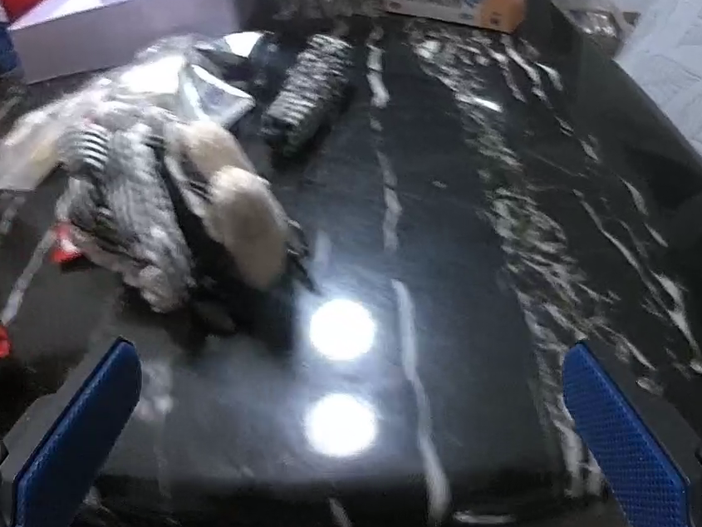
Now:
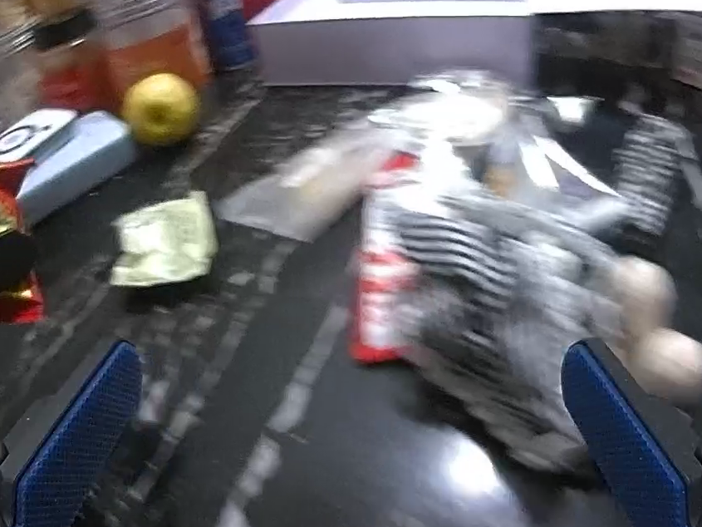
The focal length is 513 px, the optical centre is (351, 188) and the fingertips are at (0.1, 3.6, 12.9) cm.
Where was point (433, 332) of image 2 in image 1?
[76, 214]
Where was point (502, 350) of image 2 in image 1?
[113, 212]
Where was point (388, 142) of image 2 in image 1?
[90, 99]
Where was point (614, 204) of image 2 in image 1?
[245, 102]
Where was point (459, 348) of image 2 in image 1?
[91, 221]
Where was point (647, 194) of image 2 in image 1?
[301, 96]
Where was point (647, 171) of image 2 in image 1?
[307, 79]
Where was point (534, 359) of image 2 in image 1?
[128, 210]
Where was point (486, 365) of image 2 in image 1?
[107, 228]
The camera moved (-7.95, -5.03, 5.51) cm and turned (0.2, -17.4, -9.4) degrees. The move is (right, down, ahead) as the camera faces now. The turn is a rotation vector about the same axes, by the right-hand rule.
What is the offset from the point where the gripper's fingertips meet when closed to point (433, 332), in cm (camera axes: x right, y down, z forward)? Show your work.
In image 1: (76, 214)
Lens distortion: too large to triangulate
Depth by eye: about 16.5 cm
Right of the camera: about 2.7 cm
Down from the camera: about 4.8 cm
From the fingertips = (right, down, depth) - fingertips = (2.7, 4.8, 16.5) - (0.1, 3.6, 12.9) = (2.6, 1.2, 3.6) cm
Would the fingertips close on that exact spot? no
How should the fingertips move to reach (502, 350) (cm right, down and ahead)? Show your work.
In image 1: (113, 212)
Lens distortion: too large to triangulate
Depth by eye: about 14.7 cm
Right of the camera: about 4.6 cm
Down from the camera: about 4.9 cm
From the fingertips = (right, down, depth) - fingertips = (4.6, 4.9, 14.7) - (0.1, 3.6, 12.9) = (4.5, 1.3, 1.8) cm
Would the fingertips close on that exact spot? maybe
